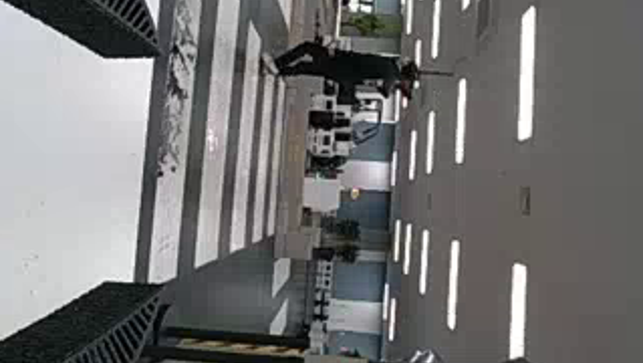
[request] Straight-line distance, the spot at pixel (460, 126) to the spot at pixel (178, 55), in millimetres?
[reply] Roughly 4858 millimetres in a straight line.
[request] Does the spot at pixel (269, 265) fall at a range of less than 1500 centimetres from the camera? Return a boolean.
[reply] True
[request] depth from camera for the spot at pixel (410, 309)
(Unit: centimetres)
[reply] It's roughly 965.4 centimetres from the lens.
